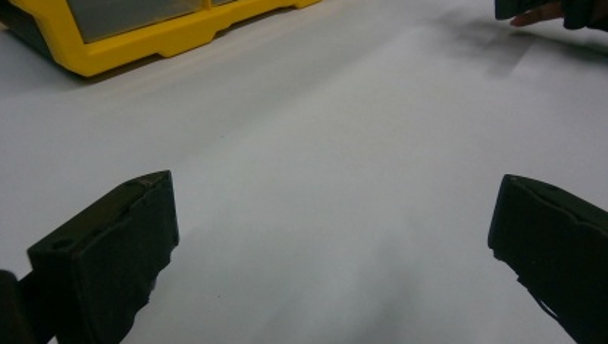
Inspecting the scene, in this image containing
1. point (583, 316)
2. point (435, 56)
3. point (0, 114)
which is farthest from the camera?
point (435, 56)

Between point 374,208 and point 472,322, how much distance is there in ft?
0.23

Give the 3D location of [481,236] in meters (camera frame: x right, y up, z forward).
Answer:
(0.098, -0.036, 0.175)

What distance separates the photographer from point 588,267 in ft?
0.21

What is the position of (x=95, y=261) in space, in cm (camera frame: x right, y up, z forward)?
(-4.0, -1.7, 6.1)

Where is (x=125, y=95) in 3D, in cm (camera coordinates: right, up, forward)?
(-13.3, 5.7, 23.5)

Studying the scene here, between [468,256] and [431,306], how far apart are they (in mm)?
38

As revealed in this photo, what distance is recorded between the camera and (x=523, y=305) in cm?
15.0

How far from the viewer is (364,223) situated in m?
0.17

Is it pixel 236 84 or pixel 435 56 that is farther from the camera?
pixel 435 56

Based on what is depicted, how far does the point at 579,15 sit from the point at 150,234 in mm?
442

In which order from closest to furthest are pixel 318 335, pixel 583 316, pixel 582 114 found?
1. pixel 583 316
2. pixel 318 335
3. pixel 582 114

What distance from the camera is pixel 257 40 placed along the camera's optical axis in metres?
0.32

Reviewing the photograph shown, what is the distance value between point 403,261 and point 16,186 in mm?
208

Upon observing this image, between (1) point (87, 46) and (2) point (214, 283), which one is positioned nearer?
(2) point (214, 283)

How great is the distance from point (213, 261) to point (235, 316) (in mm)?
29

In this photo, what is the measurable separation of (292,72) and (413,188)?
0.498 feet

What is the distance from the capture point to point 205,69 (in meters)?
0.27

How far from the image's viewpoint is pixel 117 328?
6.7cm

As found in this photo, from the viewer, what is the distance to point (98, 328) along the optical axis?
6.2 centimetres

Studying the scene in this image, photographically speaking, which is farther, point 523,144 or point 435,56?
point 435,56

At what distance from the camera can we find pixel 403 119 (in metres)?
0.25

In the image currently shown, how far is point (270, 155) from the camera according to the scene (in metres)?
0.20
